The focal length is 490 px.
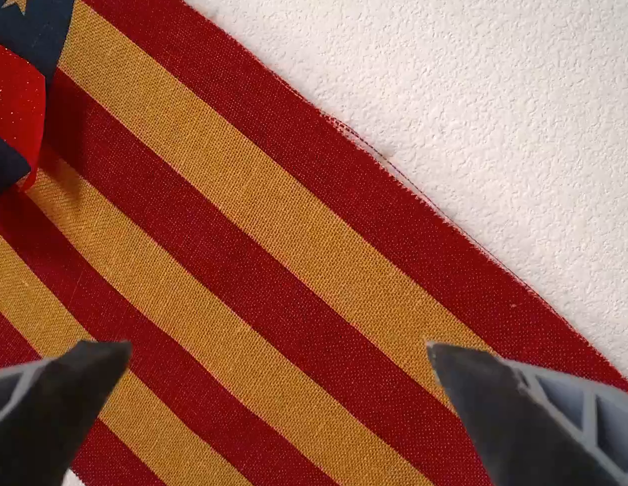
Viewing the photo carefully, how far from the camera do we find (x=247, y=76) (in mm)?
305

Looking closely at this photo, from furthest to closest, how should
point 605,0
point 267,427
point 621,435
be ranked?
point 267,427 → point 605,0 → point 621,435

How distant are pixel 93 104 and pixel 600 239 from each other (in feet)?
1.147

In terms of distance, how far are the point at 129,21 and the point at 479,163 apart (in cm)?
25.5

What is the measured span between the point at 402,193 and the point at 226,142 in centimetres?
12.0

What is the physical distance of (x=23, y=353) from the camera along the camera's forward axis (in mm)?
364

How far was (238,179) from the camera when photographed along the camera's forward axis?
1.050 feet

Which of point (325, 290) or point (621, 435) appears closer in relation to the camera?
point (621, 435)

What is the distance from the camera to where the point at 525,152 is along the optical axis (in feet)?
0.974

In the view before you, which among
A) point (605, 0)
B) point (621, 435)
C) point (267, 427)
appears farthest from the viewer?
point (267, 427)

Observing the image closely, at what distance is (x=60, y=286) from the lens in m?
0.353

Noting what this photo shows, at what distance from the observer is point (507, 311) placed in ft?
0.990

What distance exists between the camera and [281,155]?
12.27 inches

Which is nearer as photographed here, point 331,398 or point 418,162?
point 418,162

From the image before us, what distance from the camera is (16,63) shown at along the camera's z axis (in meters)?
0.306

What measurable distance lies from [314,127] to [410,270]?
0.354ft

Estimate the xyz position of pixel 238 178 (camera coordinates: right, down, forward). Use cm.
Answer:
(-4.9, -4.2, 32.0)

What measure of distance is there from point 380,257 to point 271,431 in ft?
0.484

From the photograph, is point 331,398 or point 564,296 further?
point 331,398

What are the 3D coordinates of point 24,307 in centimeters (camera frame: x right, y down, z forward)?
(-22.9, 5.3, 36.2)

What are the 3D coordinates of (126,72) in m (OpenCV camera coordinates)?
(-0.130, -0.120, 0.322)

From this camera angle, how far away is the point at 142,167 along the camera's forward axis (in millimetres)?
328

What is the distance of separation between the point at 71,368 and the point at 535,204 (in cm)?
28.4
